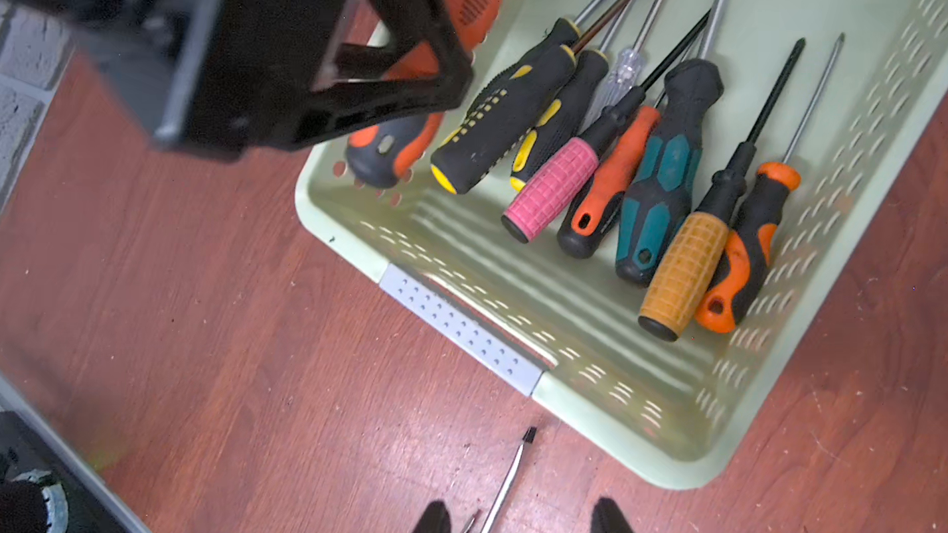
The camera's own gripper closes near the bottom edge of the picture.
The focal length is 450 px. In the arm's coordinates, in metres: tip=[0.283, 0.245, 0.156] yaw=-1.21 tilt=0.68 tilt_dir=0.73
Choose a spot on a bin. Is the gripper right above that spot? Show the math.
Bin: pixel (597, 414)
Going straight down, the gripper lands at: (610, 426)
Offset right in the picture ≈ 0.005 m, after correcting for the viewing angle (in raw pixels, the point is left of the landing spot)
Offset up in the picture ≈ 0.015 m
Picture right, in the arm's axes = (cos(yaw), sin(yaw)) = (cos(-1.21), sin(-1.21)) = (0.353, -0.936)
Picture up, in the arm's axes = (-sin(yaw), cos(yaw)) = (0.936, 0.353)
Move = offset right × picture right + offset up × picture up = 0.005 × (0.353, -0.936) + 0.015 × (0.936, 0.353) = (0.016, 0.001) m
Target = tip + move = (0.283, 0.245) + (0.016, 0.001) = (0.299, 0.246) m
Distance to move = √(0.016² + 0.001²) = 0.016 m
Lined up (within 0.02 m)? 0.016 < 0.02, so yes
